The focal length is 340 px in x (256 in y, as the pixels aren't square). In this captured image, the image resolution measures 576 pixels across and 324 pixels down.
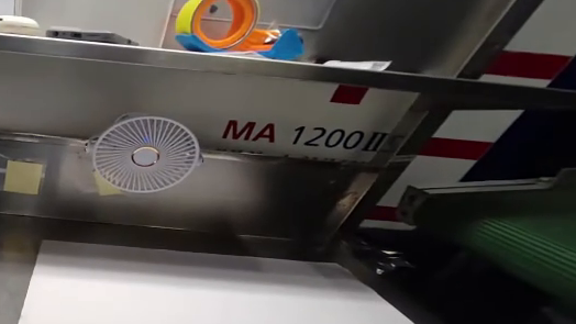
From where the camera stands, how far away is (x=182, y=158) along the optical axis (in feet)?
1.65

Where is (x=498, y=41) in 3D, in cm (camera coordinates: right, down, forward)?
(25.0, -21.2, 75.6)

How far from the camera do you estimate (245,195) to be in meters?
0.98

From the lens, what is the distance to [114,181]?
1.516 feet

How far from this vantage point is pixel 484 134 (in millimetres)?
1148

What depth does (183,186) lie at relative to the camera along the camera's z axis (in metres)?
0.89

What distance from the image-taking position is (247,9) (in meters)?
0.49

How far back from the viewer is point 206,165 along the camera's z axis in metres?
0.97

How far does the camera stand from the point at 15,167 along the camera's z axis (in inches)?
19.87

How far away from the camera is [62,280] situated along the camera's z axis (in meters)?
0.43

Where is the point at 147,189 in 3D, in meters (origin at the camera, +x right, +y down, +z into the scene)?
(-0.172, 0.046, 0.495)

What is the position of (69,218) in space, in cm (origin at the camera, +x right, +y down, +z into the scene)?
(-46.7, 17.1, 74.0)
